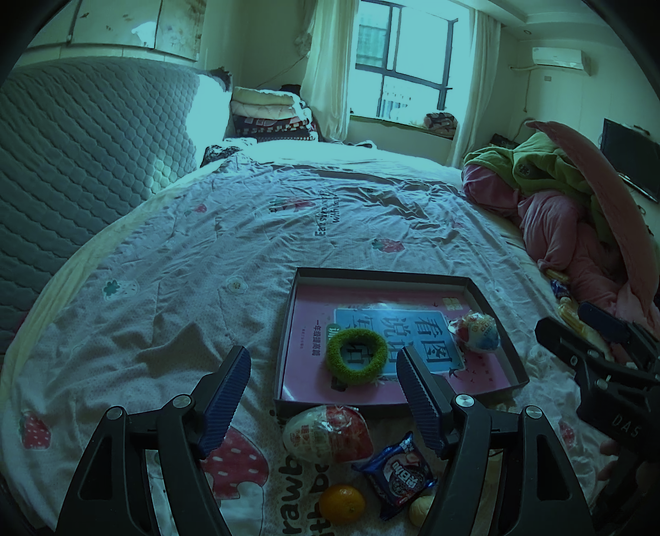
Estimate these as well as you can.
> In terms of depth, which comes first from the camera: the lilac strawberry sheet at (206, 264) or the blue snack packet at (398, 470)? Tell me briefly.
The blue snack packet is the nearer one.
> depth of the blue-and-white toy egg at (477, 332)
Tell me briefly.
It's 27.9 cm away.
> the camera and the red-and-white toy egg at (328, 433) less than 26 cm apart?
Yes
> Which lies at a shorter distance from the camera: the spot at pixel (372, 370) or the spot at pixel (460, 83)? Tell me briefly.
the spot at pixel (372, 370)
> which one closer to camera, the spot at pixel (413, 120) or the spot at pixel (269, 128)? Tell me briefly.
The spot at pixel (269, 128) is closer.
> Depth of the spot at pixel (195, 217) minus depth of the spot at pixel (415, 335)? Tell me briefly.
The spot at pixel (195, 217) is 21.2 cm farther back.
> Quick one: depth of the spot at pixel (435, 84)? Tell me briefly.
I'd say 250.4 cm.
